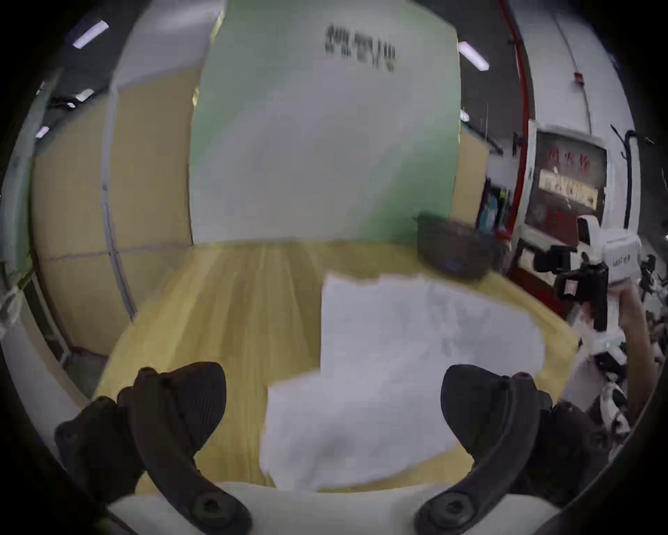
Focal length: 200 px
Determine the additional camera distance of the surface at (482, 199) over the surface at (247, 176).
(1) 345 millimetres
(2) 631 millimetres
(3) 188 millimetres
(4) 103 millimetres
2
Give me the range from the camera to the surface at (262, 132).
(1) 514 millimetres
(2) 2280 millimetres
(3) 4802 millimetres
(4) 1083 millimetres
1
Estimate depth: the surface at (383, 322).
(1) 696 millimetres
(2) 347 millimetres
2
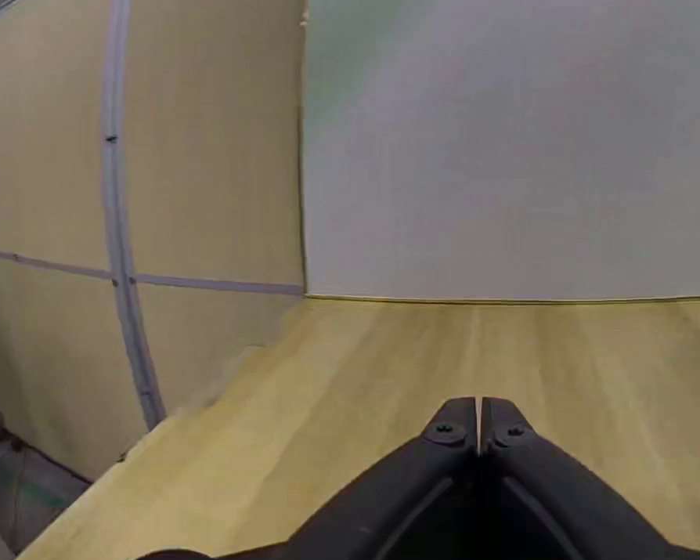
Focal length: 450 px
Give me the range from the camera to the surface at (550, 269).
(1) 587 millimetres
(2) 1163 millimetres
1
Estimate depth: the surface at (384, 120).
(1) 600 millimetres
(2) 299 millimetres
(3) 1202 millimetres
1
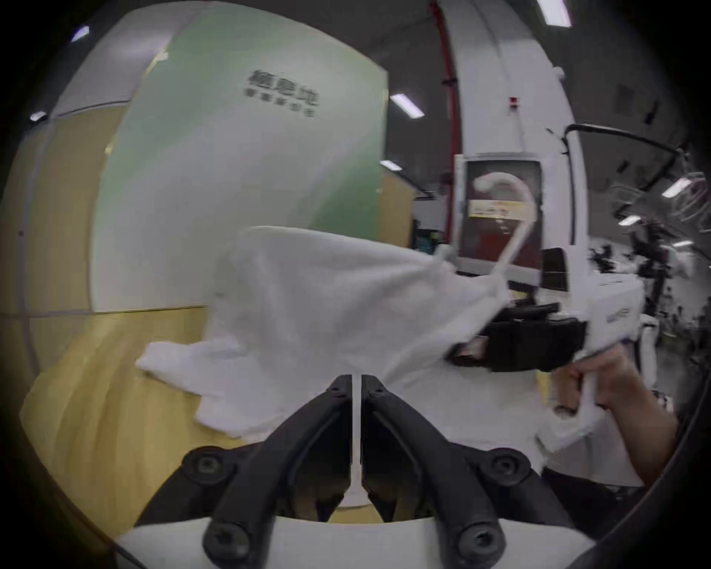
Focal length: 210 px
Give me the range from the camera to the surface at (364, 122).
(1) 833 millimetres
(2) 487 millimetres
1
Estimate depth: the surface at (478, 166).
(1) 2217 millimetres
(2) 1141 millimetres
2
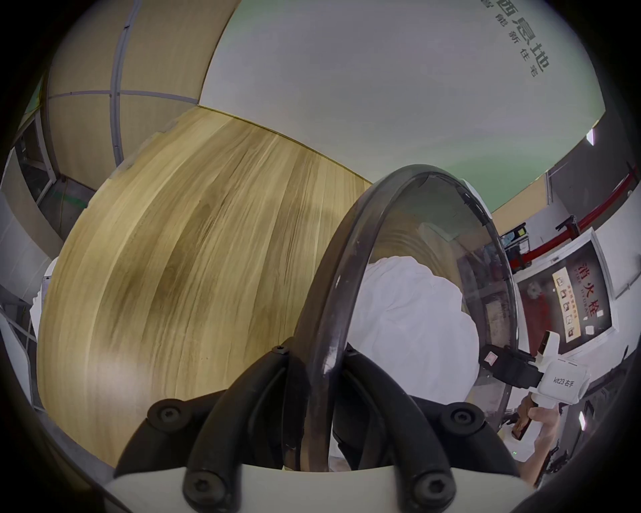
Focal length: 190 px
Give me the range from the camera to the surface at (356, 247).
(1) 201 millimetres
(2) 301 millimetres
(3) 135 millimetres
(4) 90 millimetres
4
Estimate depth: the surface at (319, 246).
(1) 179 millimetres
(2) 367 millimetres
2
